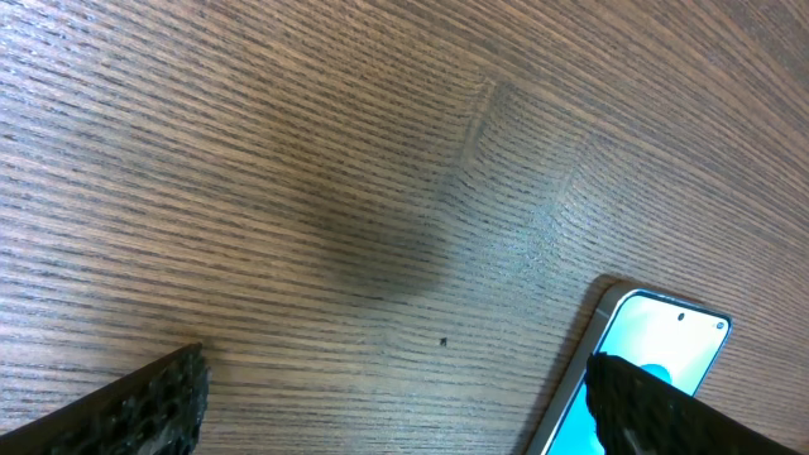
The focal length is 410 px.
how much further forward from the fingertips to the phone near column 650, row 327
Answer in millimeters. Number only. 46
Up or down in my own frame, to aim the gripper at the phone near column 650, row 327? down
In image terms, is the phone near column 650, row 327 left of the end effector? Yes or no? No
